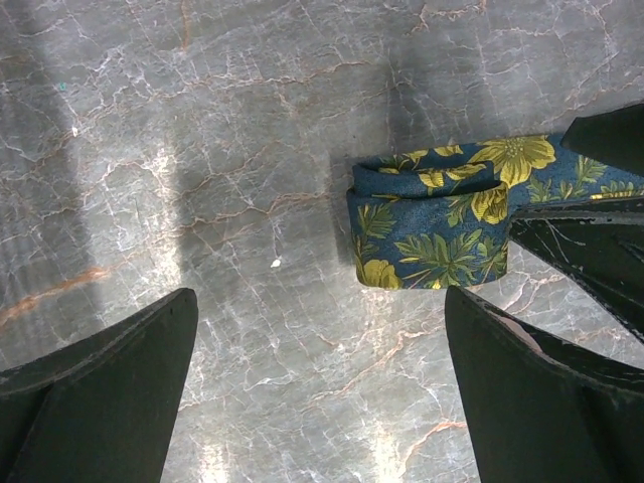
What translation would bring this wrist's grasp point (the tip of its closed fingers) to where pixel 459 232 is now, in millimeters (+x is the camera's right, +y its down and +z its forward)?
(57, -23, 28)

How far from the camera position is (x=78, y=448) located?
77 millimetres

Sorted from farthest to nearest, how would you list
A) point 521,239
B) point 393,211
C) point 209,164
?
1. point 209,164
2. point 393,211
3. point 521,239

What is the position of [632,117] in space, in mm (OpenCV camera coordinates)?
(115, -46, 160)

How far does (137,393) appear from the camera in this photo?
10.1cm

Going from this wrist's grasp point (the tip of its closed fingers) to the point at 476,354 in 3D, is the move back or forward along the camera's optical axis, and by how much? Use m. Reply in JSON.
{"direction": "back", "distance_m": 0.033}

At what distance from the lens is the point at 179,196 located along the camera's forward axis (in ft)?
0.662

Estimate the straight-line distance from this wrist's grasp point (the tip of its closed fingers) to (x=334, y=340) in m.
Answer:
0.089

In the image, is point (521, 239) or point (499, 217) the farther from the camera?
point (499, 217)

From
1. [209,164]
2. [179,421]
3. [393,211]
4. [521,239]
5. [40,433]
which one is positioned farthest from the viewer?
[179,421]

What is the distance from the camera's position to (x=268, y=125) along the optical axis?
0.660 ft

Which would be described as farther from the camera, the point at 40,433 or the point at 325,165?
the point at 325,165

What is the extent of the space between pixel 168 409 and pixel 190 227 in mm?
102

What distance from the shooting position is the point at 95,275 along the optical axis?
0.666ft

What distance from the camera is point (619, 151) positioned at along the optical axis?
17.1 cm

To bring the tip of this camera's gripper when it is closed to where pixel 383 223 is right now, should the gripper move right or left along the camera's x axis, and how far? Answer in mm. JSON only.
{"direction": "right", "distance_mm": 27}

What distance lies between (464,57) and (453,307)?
0.134 meters

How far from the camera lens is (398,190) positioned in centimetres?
17.6

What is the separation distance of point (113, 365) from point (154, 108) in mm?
136

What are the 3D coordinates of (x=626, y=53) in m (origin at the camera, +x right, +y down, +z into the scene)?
(0.158, -0.097, 0.223)

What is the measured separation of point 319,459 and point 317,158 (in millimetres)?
168

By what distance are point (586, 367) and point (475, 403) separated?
45 mm

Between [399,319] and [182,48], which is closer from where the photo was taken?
[182,48]

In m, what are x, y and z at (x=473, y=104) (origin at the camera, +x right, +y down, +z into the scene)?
(0.075, -0.068, 0.215)

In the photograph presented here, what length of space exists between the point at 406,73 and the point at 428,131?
0.029 meters

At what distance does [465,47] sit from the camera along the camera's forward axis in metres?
0.208

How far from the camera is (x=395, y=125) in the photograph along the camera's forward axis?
21.1cm
